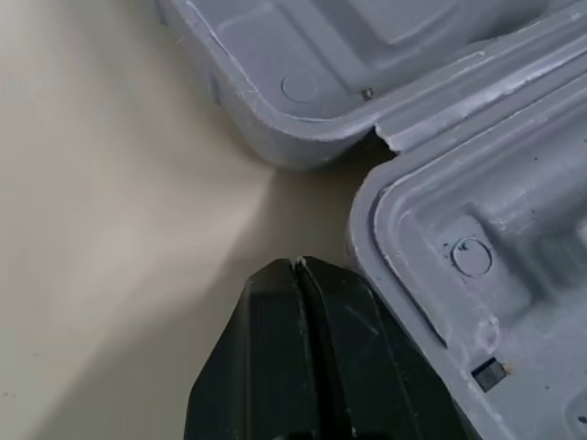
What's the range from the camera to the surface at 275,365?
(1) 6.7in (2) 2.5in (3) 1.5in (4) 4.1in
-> 2
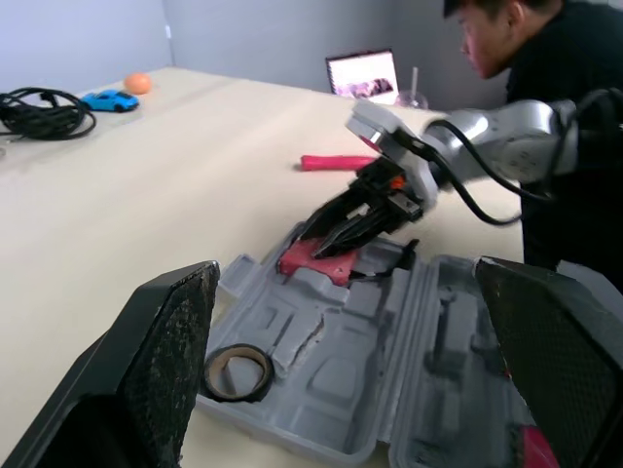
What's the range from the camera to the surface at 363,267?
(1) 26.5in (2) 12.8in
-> 2
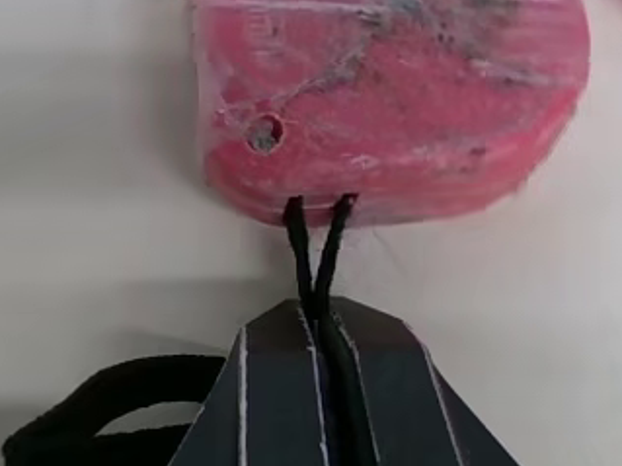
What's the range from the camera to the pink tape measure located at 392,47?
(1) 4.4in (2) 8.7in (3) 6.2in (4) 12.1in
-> 1
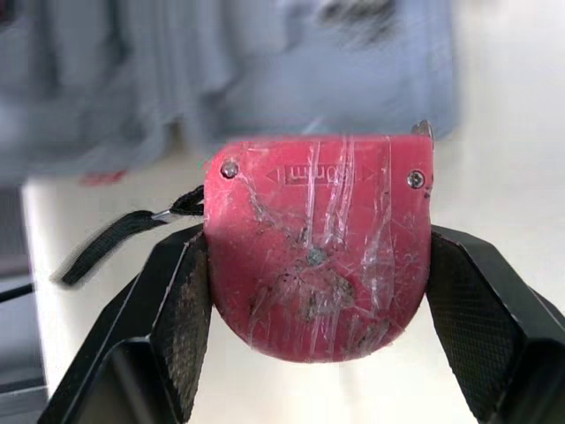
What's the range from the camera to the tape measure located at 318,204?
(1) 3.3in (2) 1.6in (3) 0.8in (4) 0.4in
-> 1
